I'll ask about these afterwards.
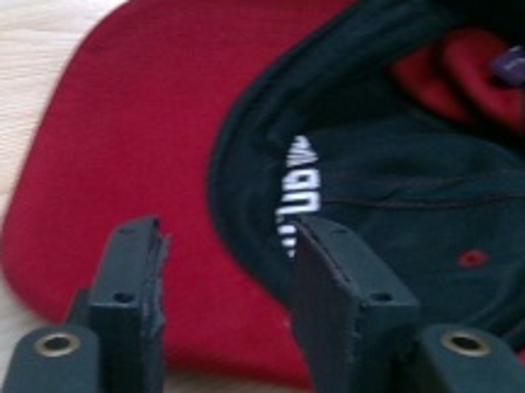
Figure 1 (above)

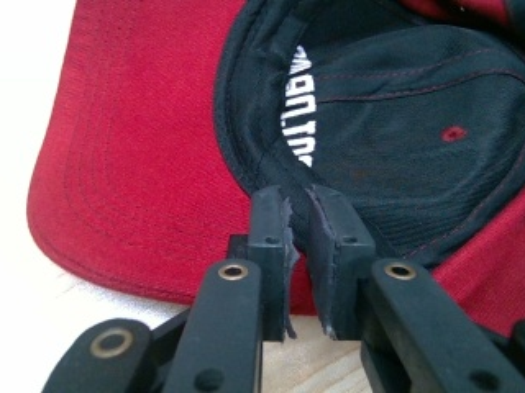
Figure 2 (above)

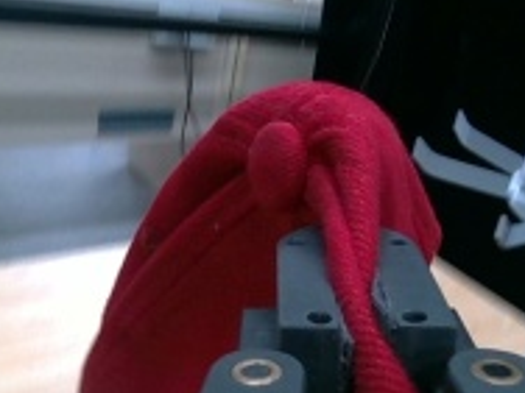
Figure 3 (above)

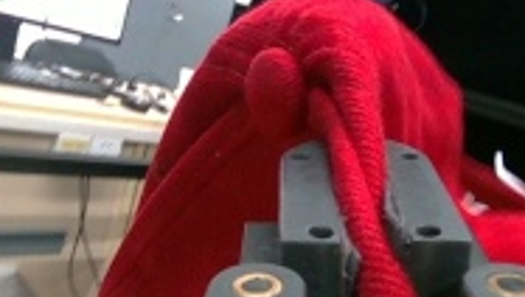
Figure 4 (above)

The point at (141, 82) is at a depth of 2.11 meters.
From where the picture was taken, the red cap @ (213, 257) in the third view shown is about 0.15 meters away.
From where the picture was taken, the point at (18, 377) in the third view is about 0.41 meters away.
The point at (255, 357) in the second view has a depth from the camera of 0.05 meters.
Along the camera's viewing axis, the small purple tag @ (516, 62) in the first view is 0.23 meters out.
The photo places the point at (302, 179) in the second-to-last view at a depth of 0.13 meters.
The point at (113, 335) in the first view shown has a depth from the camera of 0.07 meters.
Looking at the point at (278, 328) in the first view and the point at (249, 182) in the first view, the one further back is the point at (249, 182) in the first view.
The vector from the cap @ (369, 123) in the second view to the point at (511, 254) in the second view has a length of 0.07 meters.
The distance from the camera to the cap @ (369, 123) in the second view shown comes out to 0.15 meters.
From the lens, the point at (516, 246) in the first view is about 0.20 meters away.
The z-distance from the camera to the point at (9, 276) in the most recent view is 2.08 meters.
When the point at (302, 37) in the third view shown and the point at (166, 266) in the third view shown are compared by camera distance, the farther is the point at (302, 37) in the third view shown.
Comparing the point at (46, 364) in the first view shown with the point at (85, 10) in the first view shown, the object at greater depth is the point at (85, 10) in the first view shown.
